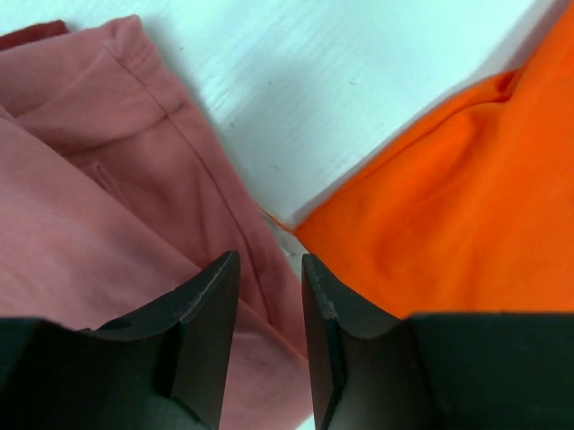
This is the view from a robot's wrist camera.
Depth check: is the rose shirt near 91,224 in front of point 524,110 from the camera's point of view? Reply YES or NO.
YES
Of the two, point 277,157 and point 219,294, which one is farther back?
Point 277,157
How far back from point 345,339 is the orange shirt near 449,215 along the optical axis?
About 12.1 cm
